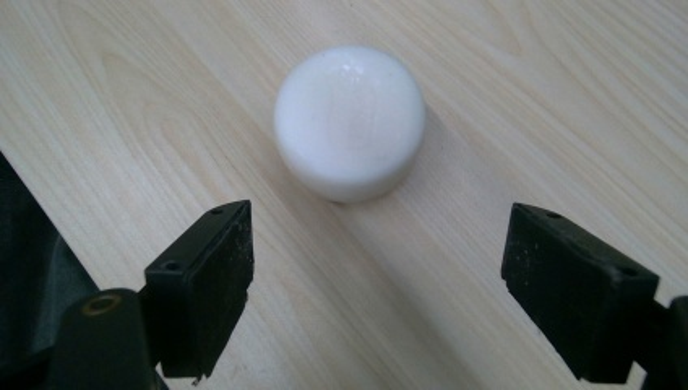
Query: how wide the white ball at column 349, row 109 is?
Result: 6 centimeters
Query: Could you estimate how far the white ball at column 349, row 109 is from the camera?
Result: 14 centimeters
